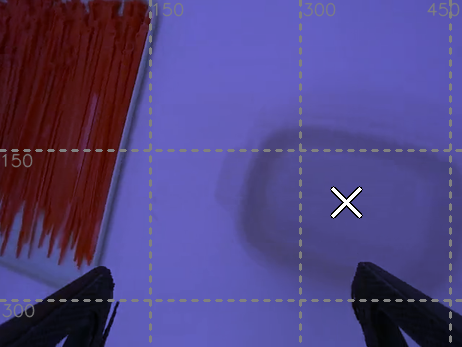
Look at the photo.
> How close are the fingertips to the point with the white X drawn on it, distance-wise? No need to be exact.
Straight-line range from the fingertips to the point with the white X drawn on it: 22 cm.
